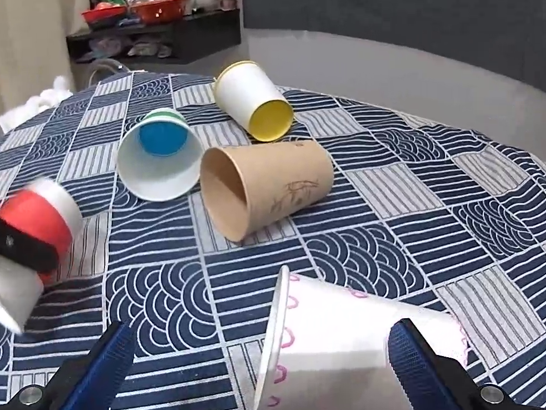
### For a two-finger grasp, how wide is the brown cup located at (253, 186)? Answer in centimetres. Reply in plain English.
The brown cup located at (253, 186) is roughly 5.6cm across.

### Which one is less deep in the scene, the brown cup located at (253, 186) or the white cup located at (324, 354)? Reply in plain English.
From the camera's viewpoint, the closer of the brown cup located at (253, 186) and the white cup located at (324, 354) is the white cup.

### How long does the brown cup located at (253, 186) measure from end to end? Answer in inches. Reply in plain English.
The longest side of the brown cup located at (253, 186) is approximately 4.0in.

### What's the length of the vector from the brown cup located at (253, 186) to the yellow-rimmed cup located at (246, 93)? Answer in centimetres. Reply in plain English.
The distance from the brown cup located at (253, 186) to the yellow-rimmed cup located at (246, 93) is 18.2cm.

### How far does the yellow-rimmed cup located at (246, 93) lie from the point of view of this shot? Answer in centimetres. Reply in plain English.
In this image, the depth of the yellow-rimmed cup located at (246, 93) is roughly 35.0cm.

